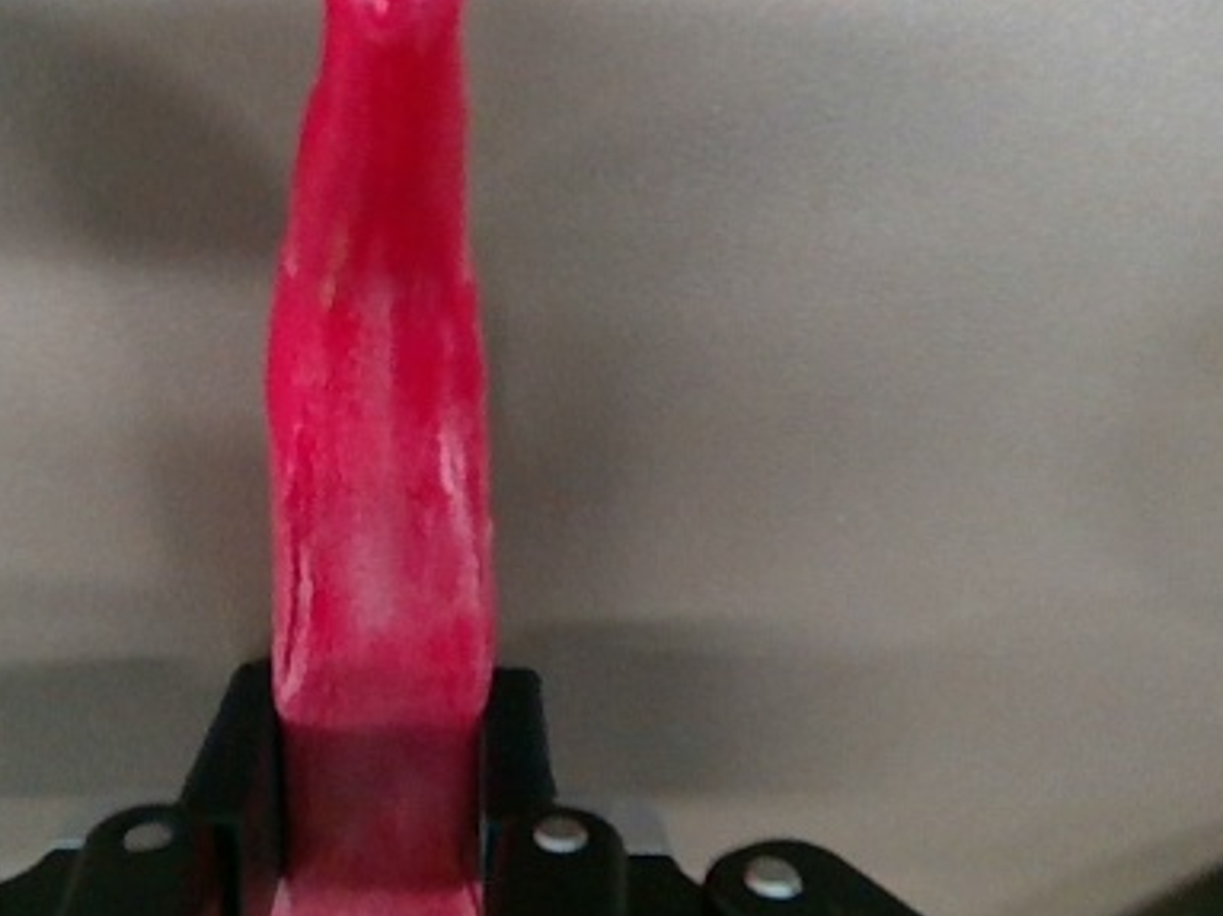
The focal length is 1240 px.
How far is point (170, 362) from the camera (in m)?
0.141
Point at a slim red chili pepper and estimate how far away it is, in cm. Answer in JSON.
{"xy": [375, 365], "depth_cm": 12.8}
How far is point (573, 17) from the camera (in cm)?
13.4
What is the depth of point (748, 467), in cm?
15.3
